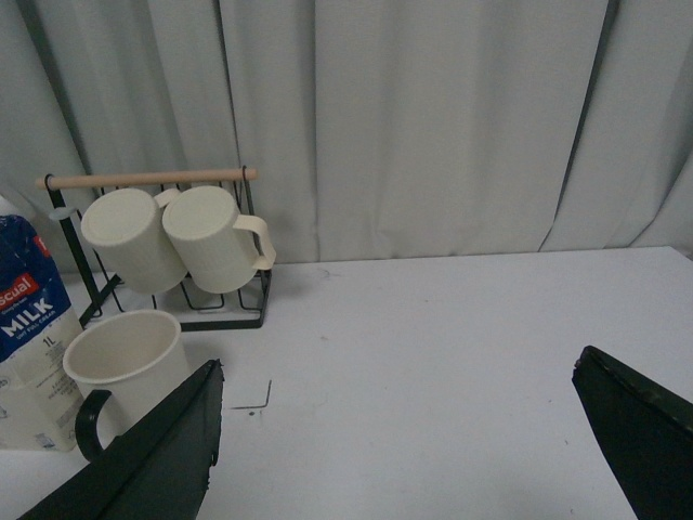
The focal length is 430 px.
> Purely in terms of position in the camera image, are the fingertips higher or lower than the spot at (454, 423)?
Higher.
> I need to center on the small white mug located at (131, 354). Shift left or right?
Left.
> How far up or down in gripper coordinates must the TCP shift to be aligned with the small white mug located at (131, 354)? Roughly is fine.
216 mm down.
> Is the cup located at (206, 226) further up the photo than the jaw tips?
Yes.
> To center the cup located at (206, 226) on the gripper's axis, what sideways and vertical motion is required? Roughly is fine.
148 mm left and 110 mm down.
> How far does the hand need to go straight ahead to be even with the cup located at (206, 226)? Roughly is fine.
310 mm.
